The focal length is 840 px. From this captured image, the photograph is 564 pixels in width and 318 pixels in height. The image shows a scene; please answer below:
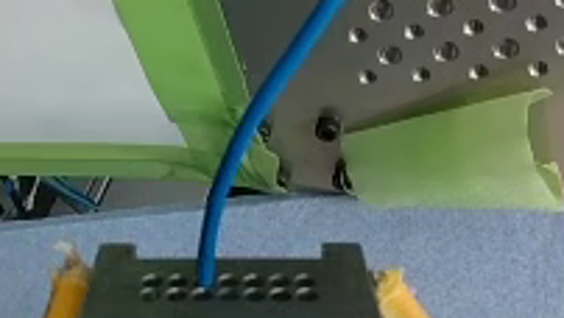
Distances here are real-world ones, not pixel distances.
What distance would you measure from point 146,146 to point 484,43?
0.551ft

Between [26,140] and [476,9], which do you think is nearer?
[476,9]

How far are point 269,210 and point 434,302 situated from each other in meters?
0.097

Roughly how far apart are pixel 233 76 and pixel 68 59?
0.076 metres

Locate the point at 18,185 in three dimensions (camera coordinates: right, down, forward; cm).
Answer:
(-30.5, 3.0, 95.0)

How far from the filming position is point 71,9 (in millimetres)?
337

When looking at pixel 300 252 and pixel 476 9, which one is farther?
pixel 300 252

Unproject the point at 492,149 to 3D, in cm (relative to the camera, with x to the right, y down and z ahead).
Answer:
(7.8, -0.3, 32.1)

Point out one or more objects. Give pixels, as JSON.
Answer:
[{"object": "blue cable", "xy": [275, 87]}]

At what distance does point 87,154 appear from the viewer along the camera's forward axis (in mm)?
414

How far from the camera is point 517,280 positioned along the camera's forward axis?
0.405 metres

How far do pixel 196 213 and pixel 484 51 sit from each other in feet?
0.514

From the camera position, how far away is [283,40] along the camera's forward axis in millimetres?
323

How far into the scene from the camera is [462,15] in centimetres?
29.7

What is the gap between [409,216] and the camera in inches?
15.21

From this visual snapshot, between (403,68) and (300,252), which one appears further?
(300,252)

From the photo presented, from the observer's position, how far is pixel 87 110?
15.15 inches

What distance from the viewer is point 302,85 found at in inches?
13.27
